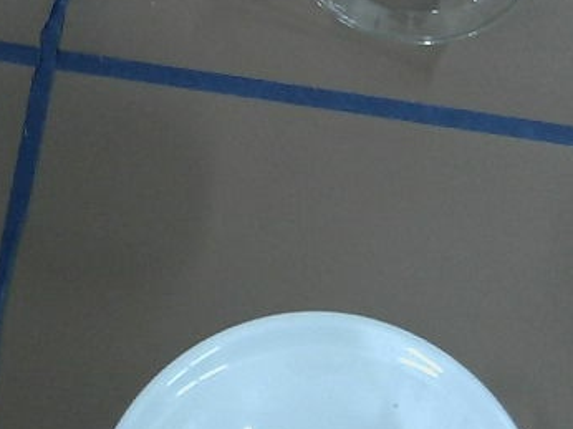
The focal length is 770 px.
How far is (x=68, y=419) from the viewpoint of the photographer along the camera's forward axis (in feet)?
1.156

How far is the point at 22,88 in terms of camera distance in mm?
355

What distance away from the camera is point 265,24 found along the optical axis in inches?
14.24

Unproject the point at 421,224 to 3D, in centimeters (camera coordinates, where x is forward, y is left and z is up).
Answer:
(36.3, -6.3, -0.5)

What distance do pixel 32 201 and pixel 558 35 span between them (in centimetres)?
26.2

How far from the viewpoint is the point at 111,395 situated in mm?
353

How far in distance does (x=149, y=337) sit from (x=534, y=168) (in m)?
0.197

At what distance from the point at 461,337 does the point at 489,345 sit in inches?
0.54

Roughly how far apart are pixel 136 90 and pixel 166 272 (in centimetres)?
8.7

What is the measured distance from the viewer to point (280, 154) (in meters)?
0.360

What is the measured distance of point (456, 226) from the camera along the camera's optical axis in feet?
1.194

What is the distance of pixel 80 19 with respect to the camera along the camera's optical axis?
357 mm

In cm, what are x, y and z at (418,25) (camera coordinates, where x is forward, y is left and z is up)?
(36.5, -6.3, 9.0)

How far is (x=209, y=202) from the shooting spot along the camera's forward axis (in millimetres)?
358

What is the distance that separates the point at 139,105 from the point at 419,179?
13.6cm

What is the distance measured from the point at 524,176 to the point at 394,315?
0.090m

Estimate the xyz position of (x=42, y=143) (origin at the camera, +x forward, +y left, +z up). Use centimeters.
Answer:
(35.5, 11.4, 3.3)

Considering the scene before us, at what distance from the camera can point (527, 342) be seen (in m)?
0.364
